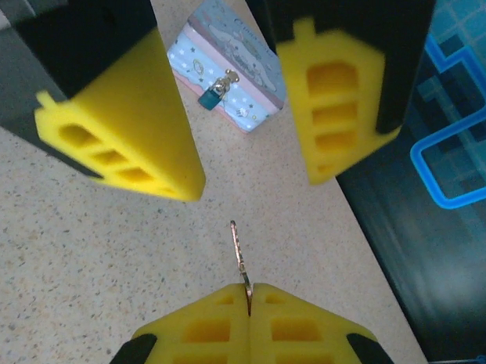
**What's the range from the camera to the tin at (x=244, y=65)?
a) 21.7 centimeters b) 30.6 centimeters c) 43.1 centimeters d) 60.7 centimeters**
c

**What's the range from the camera to the padlock at (x=213, y=93)?
a) 64.4 centimeters b) 94.2 centimeters c) 30.1 centimeters d) 44.0 centimeters**
d

**What's the range from the camera to pixel (x=94, y=215)?
a) 3.1 centimeters b) 28.0 centimeters c) 13.5 centimeters d) 6.5 centimeters**
b

**What's the range from the camera to pixel (x=63, y=165)?
a) 3.0 centimeters b) 13.4 centimeters c) 28.2 centimeters d) 6.4 centimeters**
c

**What's the range from the camera to pixel (x=315, y=253)?
a) 16.4 centimeters b) 23.5 centimeters c) 48.1 centimeters d) 33.6 centimeters**
c

**What's the range from the camera to pixel (x=441, y=323)?
a) 55.9 centimeters b) 88.2 centimeters**
a

